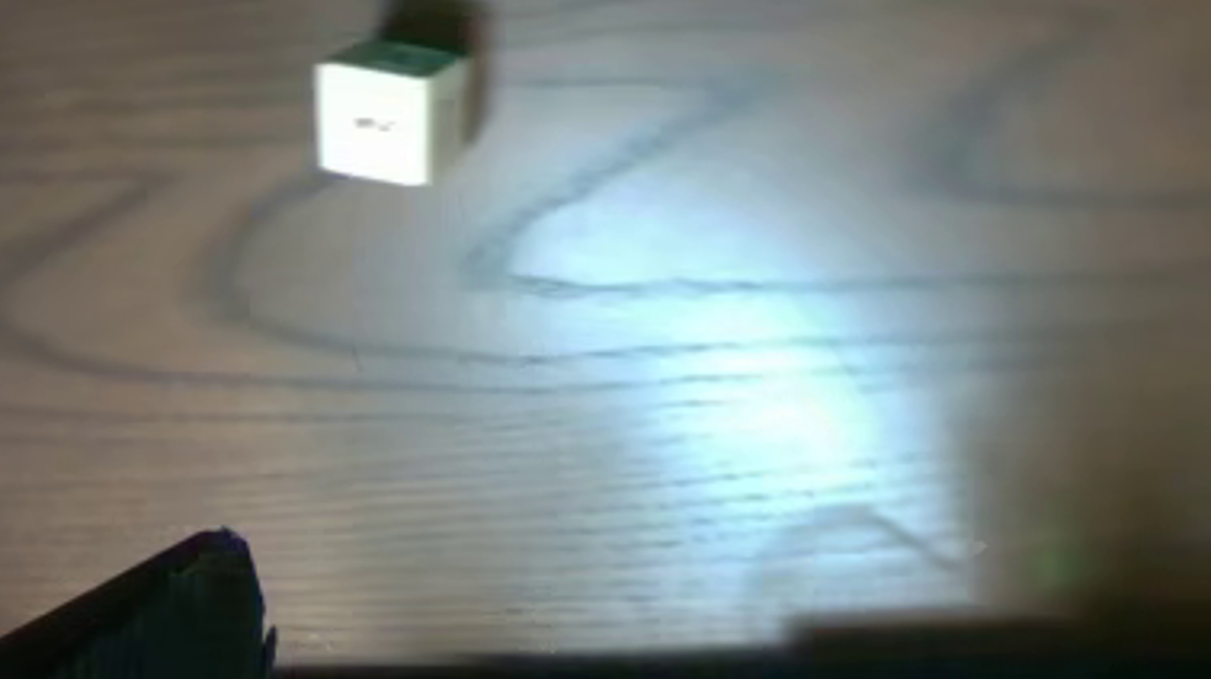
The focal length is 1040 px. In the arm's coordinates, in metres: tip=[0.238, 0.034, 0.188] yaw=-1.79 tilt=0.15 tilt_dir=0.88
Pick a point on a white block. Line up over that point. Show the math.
White block: pixel (389, 84)
Spot straight below the gripper: (856, 93)
Offset right in the image ≈ -0.120 m
Offset up in the image ≈ 0.005 m
Image right, in the arm's axes = (cos(yaw), sin(yaw)) = (cos(-1.79), sin(-1.79)) = (-0.217, -0.976)
Image up, in the arm's axes = (-sin(yaw), cos(yaw)) = (0.976, -0.217)
Move = offset right * image right + offset up * image up = -0.120 * (-0.217, -0.976) + 0.005 * (0.976, -0.217) = (0.031, 0.116) m
New position = tip + move = (0.238, 0.034) + (0.031, 0.116) = (0.269, 0.150) m
Length of the move = sqrt(0.031^2 + 0.116^2) = 0.120 m
Lined up to begin with (within 0.02 m)? 0.120 >= 0.02, so no
